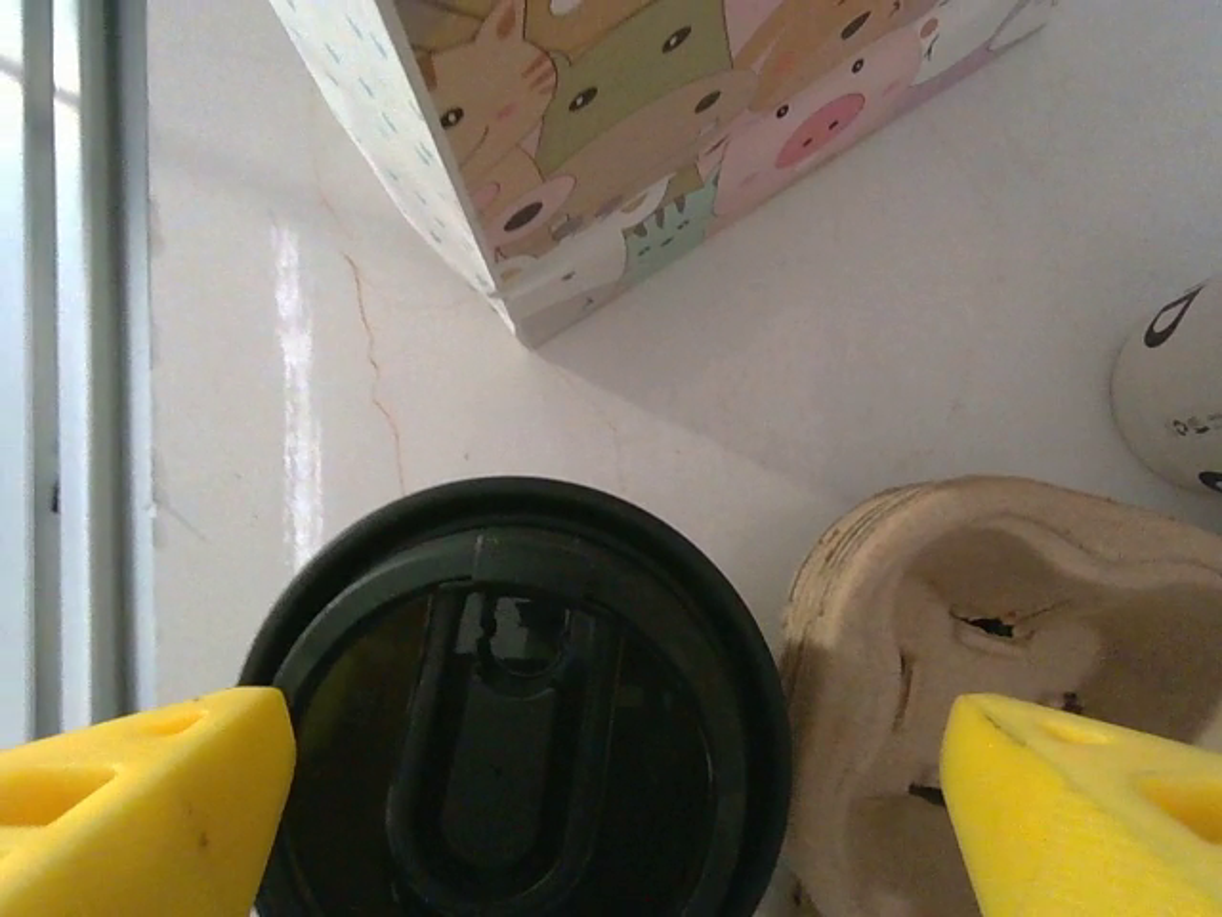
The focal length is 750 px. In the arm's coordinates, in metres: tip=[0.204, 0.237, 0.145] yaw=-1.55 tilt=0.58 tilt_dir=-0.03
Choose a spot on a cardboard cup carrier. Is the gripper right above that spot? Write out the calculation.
Cardboard cup carrier: pixel (993, 612)
Spot straight below the gripper: (614, 706)
Offset right in the picture ≈ 0.096 m
Offset up in the picture ≈ 0.007 m
Picture right, in the arm's axes = (cos(yaw), sin(yaw)) = (cos(-1.55), sin(-1.55)) = (0.021, -1.000)
Picture up, in the arm's axes = (-sin(yaw), cos(yaw)) = (1.000, 0.021)
Move = offset right × picture right + offset up × picture up = 0.096 × (0.021, -1.000) + 0.007 × (1.000, 0.021) = (0.009, -0.096) m
Target = tip + move = (0.204, 0.237) + (0.009, -0.096) = (0.213, 0.141) m
Length of the move = √(0.009² + (-0.096)²) = 0.096 m
Lined up (within 0.02 m)? 0.096 ≥ 0.02, so no
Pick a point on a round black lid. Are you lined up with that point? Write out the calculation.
Round black lid: pixel (516, 707)
Spot straight below the gripper: (614, 706)
Offset right in the picture ≈ -0.014 m
Offset up in the picture ≈ 0.000 m
Picture right, in the arm's axes = (cos(yaw), sin(yaw)) = (cos(-1.55), sin(-1.55)) = (0.021, -1.000)
Picture up, in the arm's axes = (-sin(yaw), cos(yaw)) = (1.000, 0.021)
Move = offset right × picture right + offset up × picture up = -0.014 × (0.021, -1.000) + 0.000 × (1.000, 0.021) = (0.000, 0.014) m
Target = tip + move = (0.204, 0.237) + (0.000, 0.014) = (0.204, 0.251) m
Length of the move = √(0.000² + 0.014²) = 0.014 m
Lined up (within 0.02 m)? 0.014 < 0.02, so yes
